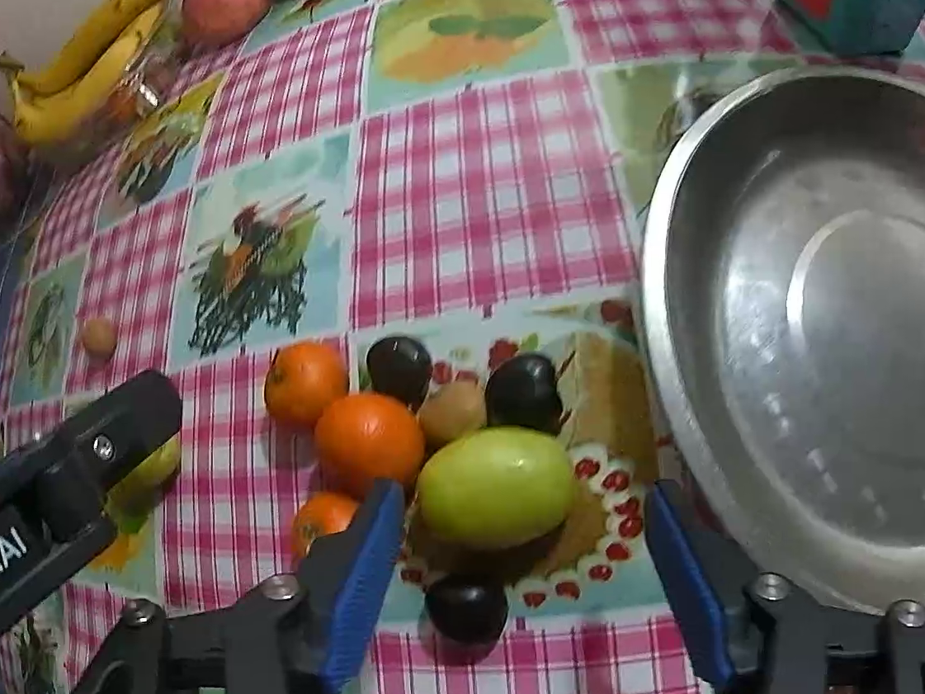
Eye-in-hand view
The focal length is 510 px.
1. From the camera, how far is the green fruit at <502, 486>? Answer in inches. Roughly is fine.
About 6 in
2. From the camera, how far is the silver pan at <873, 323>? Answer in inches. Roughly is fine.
About 7 in
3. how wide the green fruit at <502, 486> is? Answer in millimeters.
About 48 mm
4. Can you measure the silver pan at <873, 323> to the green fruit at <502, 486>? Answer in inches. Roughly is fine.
About 6 in
